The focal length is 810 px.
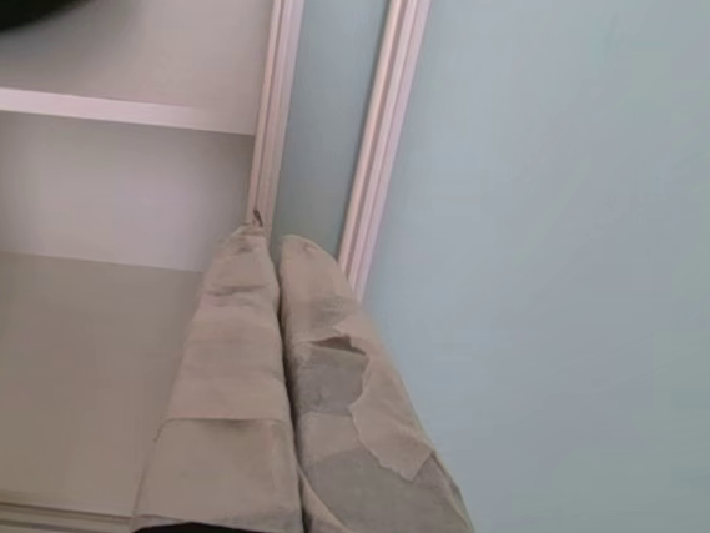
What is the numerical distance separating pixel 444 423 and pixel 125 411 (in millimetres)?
414

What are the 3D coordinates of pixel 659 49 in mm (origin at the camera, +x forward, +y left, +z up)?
(510, -170, 124)

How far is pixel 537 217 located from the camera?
22.21 inches

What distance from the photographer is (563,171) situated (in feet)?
1.797

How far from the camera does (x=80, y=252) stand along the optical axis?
1.116 metres

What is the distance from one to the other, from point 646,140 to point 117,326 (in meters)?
0.692

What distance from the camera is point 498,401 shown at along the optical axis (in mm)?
651

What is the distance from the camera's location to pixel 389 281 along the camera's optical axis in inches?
22.83

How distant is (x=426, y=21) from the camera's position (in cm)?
48.3

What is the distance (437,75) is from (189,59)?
0.806 ft

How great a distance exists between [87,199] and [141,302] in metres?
0.161

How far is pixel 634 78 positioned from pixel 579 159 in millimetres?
55

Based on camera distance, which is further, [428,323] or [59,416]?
[59,416]

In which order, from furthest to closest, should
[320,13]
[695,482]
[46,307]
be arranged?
1. [46,307]
2. [695,482]
3. [320,13]

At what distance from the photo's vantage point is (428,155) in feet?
1.738

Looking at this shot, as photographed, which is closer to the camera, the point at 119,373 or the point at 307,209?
the point at 307,209

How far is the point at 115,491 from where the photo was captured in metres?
0.813

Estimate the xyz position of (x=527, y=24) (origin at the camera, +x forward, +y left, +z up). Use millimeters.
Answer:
(493, -94, 137)

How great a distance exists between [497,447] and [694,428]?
15.0 centimetres

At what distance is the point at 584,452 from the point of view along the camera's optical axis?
691mm

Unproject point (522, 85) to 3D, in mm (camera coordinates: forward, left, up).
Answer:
(513, -95, 107)

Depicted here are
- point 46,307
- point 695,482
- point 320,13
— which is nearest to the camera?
point 320,13

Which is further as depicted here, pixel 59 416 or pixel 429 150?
pixel 59 416
